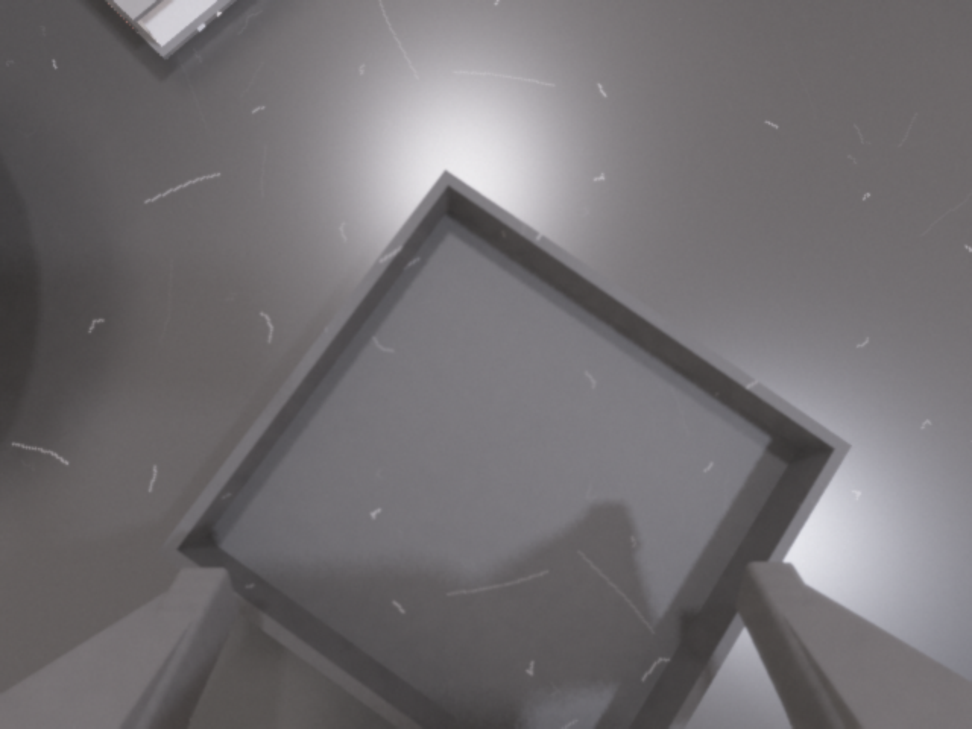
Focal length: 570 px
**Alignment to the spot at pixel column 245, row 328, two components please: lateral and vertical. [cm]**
Shift 5.0 cm to the left and 2.2 cm up.

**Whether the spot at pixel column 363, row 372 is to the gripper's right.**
No.

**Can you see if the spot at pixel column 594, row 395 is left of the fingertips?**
No.

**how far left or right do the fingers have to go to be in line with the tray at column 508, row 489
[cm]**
Around 0.4 cm to the right.

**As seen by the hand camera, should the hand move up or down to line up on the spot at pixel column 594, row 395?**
It's up.

